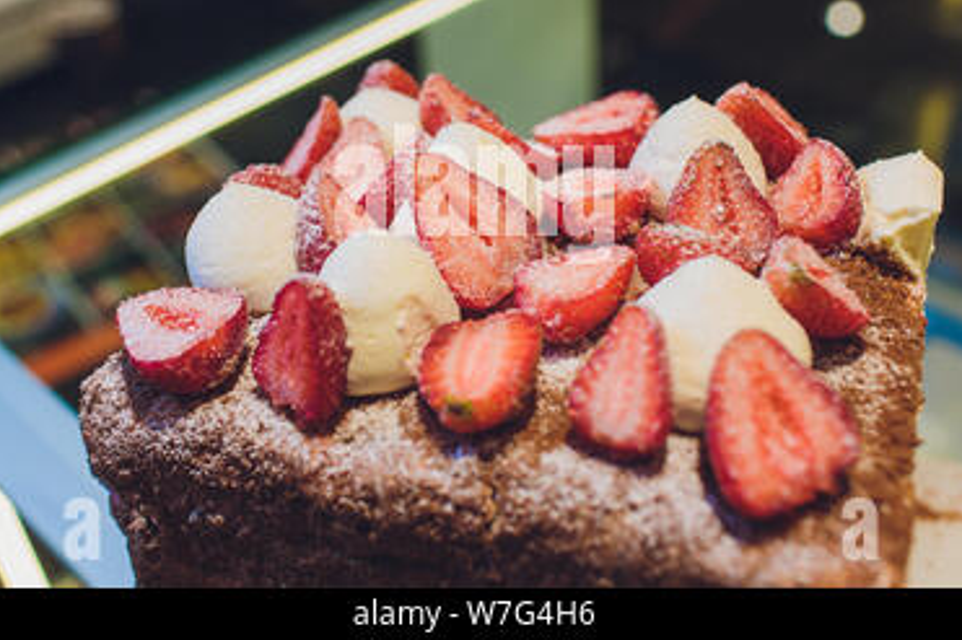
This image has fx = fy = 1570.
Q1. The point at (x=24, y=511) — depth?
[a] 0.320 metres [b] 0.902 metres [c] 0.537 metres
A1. a

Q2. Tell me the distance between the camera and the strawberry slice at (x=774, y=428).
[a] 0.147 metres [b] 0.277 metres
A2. b

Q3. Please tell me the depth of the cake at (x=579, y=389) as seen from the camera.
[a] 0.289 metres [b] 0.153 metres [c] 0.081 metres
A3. a

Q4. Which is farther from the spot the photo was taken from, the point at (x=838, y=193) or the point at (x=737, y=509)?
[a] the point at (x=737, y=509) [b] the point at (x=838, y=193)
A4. b

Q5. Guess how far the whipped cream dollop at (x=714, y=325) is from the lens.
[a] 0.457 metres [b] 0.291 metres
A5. b

